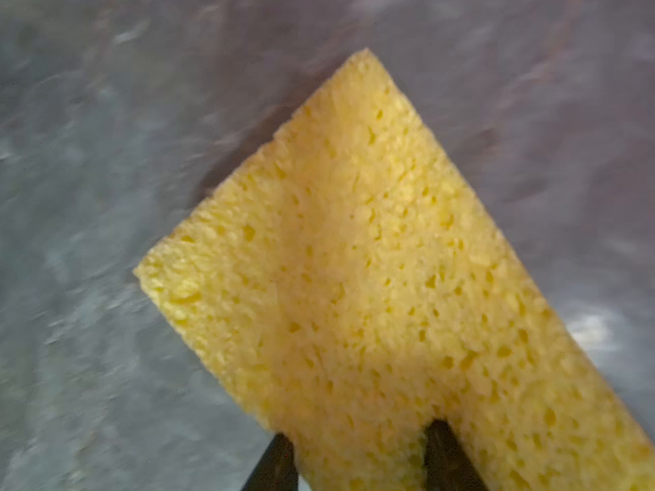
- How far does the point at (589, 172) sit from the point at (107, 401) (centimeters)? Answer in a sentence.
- Measured point to point, the point at (107, 401) and the point at (589, 172) are 16.0 cm apart.
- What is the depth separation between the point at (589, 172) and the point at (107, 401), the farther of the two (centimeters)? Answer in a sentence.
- With the point at (589, 172) set to zero depth, the point at (107, 401) sits at 4.4 cm.
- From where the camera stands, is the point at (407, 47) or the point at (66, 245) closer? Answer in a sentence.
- The nearer to the camera, of the point at (407, 47) and the point at (66, 245), is the point at (407, 47).
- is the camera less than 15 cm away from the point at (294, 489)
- yes
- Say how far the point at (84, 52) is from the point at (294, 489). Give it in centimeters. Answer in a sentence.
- The actual distance between the point at (84, 52) and the point at (294, 489) is close to 13.7 cm.
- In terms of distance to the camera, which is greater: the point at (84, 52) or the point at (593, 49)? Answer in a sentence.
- Comparing the point at (84, 52) with the point at (593, 49), the object at greater depth is the point at (84, 52).
